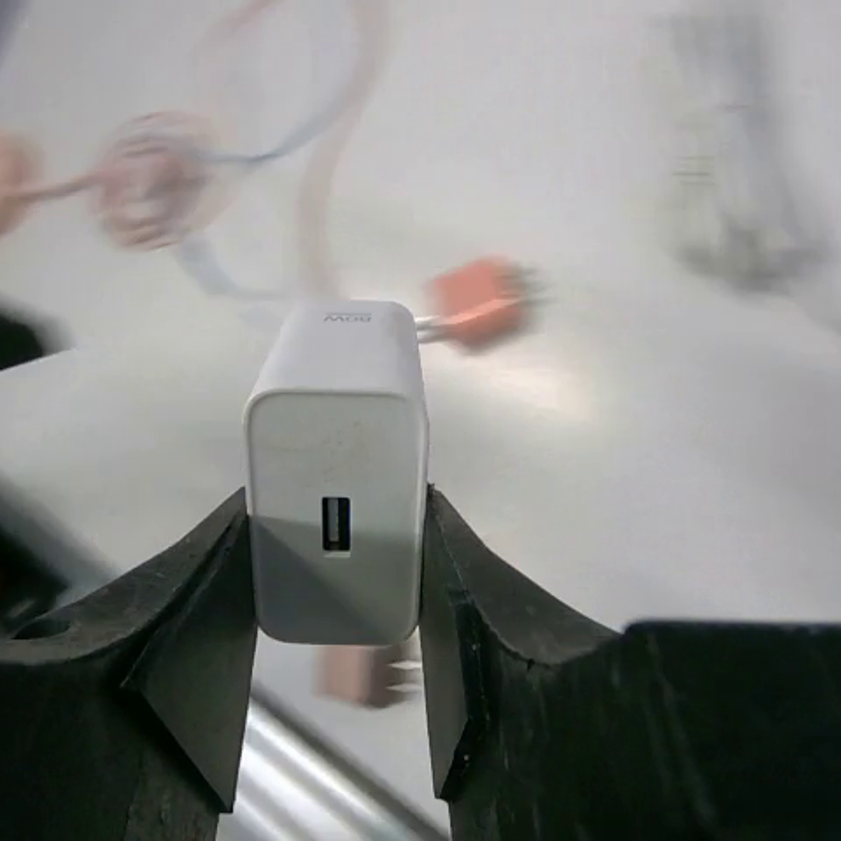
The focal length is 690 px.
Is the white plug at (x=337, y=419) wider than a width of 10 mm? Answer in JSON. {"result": true}
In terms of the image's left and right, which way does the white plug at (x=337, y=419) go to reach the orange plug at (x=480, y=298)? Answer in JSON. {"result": "right"}
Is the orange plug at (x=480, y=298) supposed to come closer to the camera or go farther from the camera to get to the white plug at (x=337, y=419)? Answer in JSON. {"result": "closer"}
